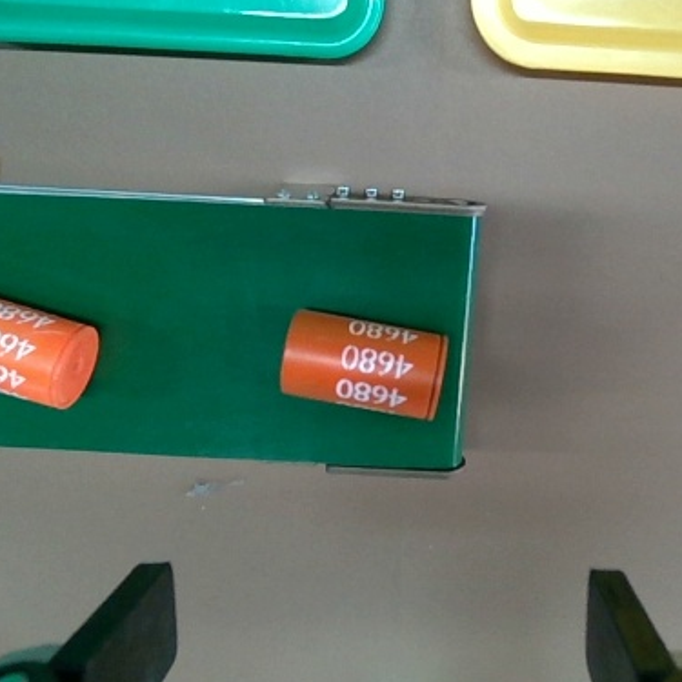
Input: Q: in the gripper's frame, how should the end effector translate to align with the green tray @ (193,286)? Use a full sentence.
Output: Aligning the claw with the green tray @ (193,286) in the gripper's own frame takes 11.6 cm to the left and 5.8 cm up.
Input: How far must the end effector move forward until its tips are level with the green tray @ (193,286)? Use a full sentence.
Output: To be level with the green tray @ (193,286), the gripper must still advance 22.4 cm.
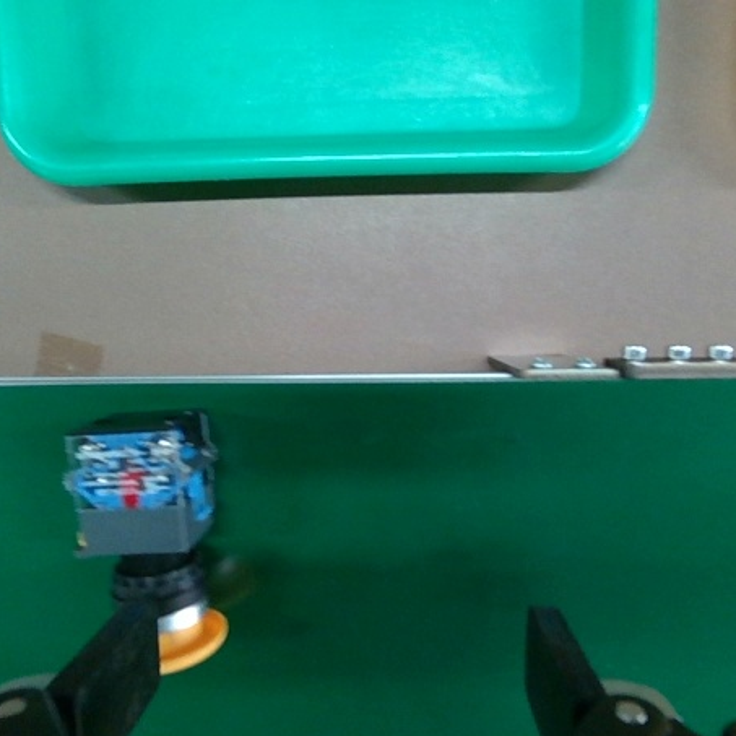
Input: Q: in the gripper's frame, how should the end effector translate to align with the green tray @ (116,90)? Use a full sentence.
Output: Aligning the claw with the green tray @ (116,90) in the gripper's own frame takes 10.4 cm to the left and 17.5 cm up.
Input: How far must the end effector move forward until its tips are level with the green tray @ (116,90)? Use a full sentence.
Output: To be level with the green tray @ (116,90), the gripper must still advance 12.2 cm.
